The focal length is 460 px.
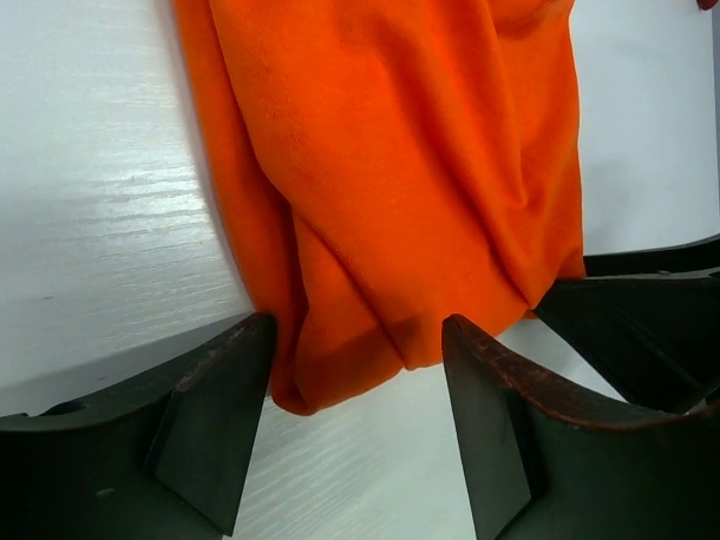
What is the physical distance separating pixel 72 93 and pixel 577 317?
0.203 m

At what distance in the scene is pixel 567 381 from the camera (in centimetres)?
8.9

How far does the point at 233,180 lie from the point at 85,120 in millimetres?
39

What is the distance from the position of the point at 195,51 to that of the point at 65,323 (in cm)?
8.1

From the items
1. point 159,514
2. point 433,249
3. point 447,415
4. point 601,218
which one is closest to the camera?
point 159,514

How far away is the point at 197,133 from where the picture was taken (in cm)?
13.6

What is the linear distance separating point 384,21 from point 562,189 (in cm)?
11.0

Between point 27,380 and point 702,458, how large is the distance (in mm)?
131

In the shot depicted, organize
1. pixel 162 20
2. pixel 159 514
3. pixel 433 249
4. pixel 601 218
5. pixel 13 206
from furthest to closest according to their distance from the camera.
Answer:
pixel 601 218
pixel 433 249
pixel 162 20
pixel 13 206
pixel 159 514

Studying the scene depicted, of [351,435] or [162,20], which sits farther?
[351,435]

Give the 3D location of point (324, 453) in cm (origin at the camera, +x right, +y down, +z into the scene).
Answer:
(-1.3, 6.6, 16.7)

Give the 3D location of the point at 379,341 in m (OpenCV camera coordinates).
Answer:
(0.006, 0.024, 0.153)

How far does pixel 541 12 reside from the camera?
0.606 ft

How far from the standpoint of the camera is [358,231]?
0.461 feet

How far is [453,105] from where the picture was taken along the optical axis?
16.2 centimetres

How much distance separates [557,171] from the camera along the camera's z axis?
0.201m

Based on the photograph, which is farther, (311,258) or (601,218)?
(601,218)

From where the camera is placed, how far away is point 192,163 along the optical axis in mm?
136

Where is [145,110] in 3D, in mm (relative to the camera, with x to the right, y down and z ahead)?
(-59, -44, 127)

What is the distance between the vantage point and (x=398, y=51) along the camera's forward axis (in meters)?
0.147

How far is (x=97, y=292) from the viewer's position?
0.394 ft

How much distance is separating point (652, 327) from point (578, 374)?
123 millimetres

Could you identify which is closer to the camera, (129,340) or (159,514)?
(159,514)
